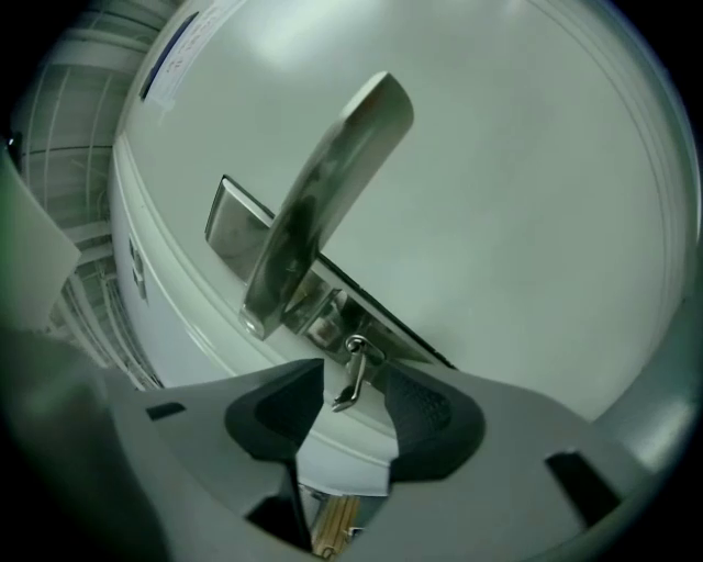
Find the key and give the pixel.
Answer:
(352, 371)

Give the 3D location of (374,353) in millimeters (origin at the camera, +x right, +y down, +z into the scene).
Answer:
(17, 59, 125)

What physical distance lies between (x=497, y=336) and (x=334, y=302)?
13.4cm

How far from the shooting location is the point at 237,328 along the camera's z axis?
0.576 ft

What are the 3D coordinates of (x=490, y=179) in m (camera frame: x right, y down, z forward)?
(0.086, -0.062, 0.076)

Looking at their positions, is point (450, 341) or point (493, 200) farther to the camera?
point (450, 341)

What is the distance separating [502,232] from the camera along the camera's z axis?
84 millimetres

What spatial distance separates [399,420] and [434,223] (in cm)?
13.2

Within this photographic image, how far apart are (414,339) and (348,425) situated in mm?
176

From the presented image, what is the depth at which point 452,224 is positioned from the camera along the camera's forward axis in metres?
0.09

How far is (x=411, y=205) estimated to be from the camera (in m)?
0.09

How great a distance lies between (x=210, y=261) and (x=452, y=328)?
9.73 inches

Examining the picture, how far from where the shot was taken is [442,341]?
0.12 m

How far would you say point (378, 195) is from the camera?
0.10 metres

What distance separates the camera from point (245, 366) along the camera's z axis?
0.18 m

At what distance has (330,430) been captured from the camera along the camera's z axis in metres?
0.19

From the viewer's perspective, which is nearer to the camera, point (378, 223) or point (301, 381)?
point (301, 381)

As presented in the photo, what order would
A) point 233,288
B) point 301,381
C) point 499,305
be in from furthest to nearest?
point 233,288, point 499,305, point 301,381

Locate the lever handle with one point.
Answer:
[330, 198]
